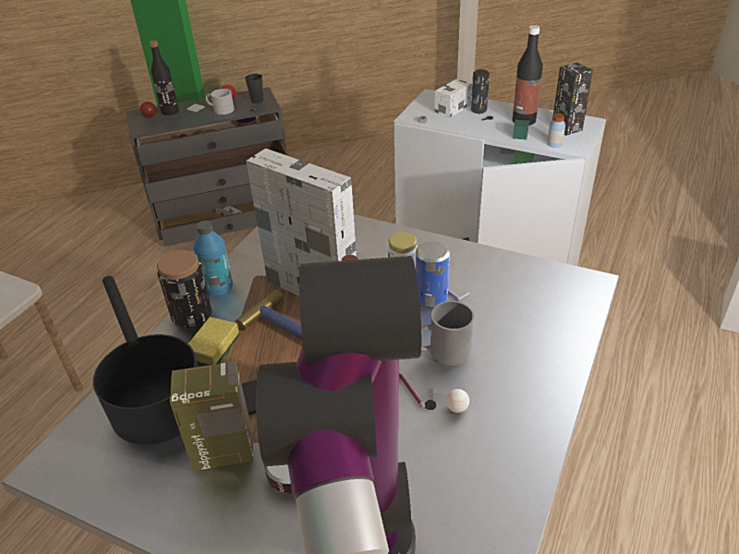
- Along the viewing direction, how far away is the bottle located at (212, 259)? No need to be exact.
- It's 139 cm away.
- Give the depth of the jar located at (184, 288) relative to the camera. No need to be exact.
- It's 130 cm away.
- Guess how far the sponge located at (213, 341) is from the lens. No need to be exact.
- Its depth is about 129 cm.
